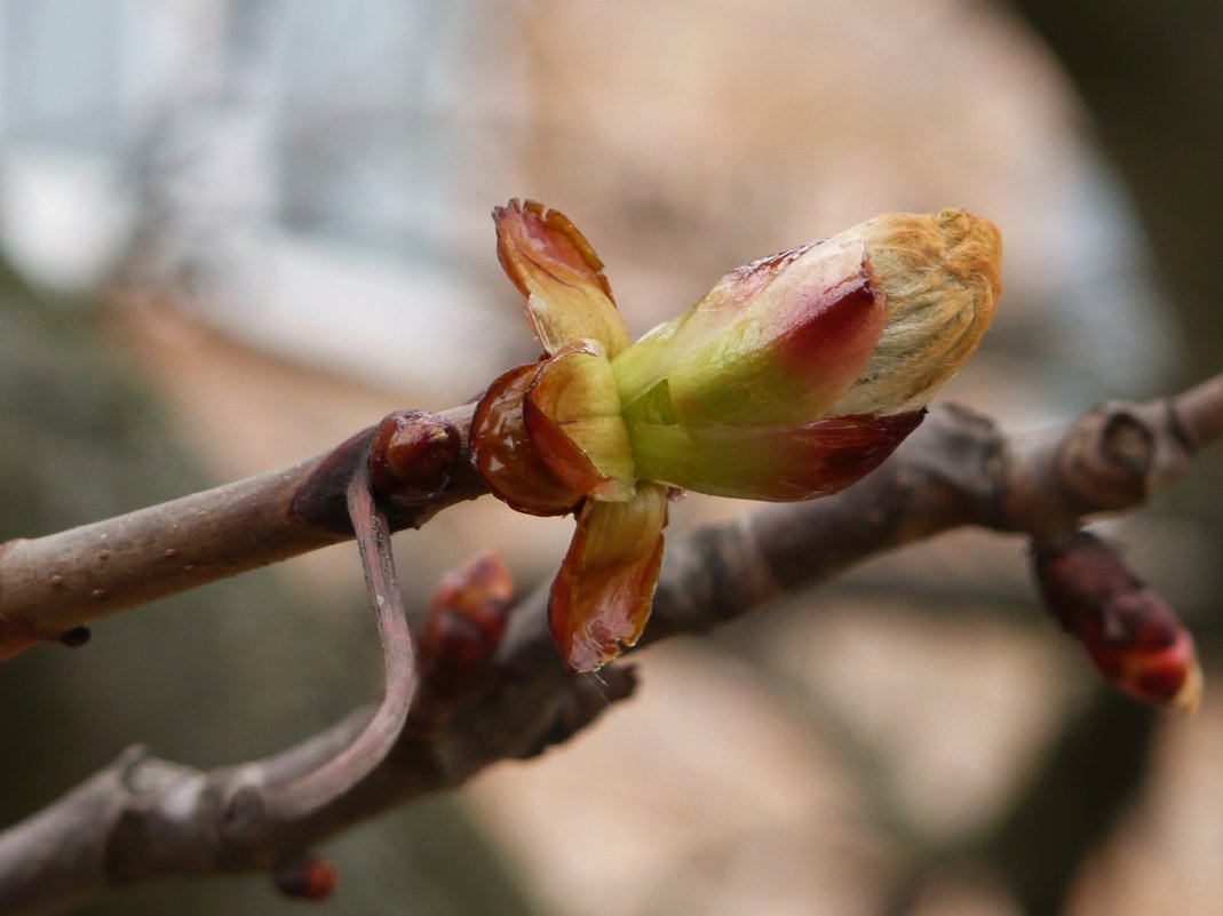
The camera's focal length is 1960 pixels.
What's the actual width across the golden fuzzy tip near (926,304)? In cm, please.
Approximately 1.1 cm.
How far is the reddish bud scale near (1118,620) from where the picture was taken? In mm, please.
133 mm from the camera.
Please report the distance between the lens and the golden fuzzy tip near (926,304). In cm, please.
It's 10.1 cm away.
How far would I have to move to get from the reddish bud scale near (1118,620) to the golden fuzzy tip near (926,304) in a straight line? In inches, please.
I get 1.6 in.
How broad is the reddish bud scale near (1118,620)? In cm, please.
0.6 cm or so.
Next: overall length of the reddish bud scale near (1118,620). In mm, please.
It comes to about 15 mm.
